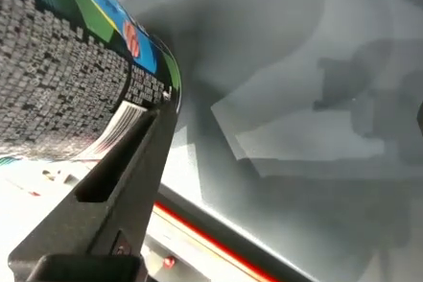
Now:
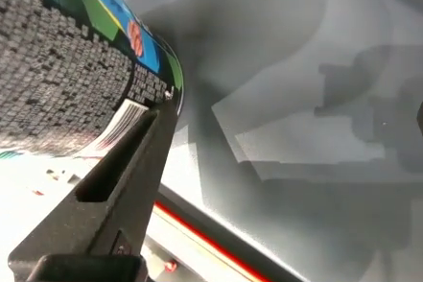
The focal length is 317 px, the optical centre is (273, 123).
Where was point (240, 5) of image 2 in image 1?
[237, 0]
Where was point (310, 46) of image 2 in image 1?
[308, 41]
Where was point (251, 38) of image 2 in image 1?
[249, 34]
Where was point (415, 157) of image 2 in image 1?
[415, 152]
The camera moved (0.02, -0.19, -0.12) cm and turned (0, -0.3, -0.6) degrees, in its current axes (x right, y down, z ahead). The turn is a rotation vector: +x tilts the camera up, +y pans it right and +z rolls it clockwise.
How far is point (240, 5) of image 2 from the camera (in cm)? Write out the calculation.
In image 1: (237, 0)
Lens distortion: small
Corrected for the turn = (237, 0) rotated by (0, 0.3, 0.6) degrees = (240, 0)
Shift in y = 0 − 5 = -5 px, too small to triangulate
Estimated depth ≈ 15.8 cm
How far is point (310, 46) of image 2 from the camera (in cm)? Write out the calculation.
In image 1: (308, 41)
Lens distortion: small
Corrected for the turn = (308, 41) rotated by (0, 0.3, 0.6) degrees = (311, 41)
Shift in y = 41 − 46 = -5 px, too small to triangulate
Estimated depth ≈ 15.4 cm
